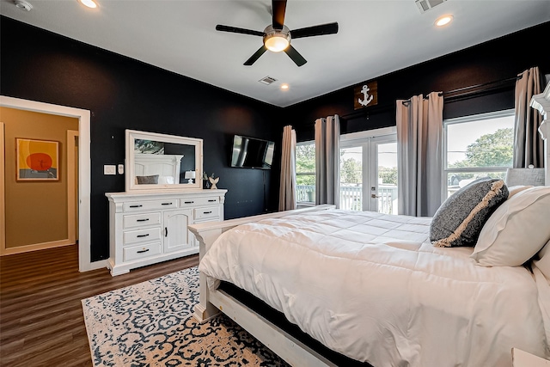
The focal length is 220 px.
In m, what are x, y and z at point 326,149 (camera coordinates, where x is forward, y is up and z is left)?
(4.13, 0.63, -0.97)

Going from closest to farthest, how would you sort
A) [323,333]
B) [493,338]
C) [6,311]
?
1. [493,338]
2. [323,333]
3. [6,311]

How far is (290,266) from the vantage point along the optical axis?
120cm

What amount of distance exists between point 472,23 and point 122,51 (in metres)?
4.23

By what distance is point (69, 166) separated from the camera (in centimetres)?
397

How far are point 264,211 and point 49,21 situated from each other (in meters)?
4.19

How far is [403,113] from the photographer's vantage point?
329 centimetres

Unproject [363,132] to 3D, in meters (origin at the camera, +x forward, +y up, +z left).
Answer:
(3.82, 0.88, -1.53)

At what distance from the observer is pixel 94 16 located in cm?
232

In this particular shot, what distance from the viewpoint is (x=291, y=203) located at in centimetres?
469

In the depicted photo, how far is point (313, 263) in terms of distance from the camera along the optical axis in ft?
3.74

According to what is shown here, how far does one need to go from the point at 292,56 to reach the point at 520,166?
2764 mm

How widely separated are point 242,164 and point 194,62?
192cm

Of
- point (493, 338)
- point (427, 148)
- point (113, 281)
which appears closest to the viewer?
point (493, 338)

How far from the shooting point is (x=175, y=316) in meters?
1.89

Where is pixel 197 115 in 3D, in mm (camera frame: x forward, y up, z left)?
(3871, 1192, 1365)

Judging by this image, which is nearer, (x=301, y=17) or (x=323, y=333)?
(x=323, y=333)

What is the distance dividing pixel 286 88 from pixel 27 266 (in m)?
4.68

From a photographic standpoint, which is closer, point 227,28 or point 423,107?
point 227,28

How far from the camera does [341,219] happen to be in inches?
79.6

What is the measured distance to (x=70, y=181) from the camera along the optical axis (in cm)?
399

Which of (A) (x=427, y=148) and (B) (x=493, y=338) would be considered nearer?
(B) (x=493, y=338)

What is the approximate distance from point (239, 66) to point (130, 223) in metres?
2.67
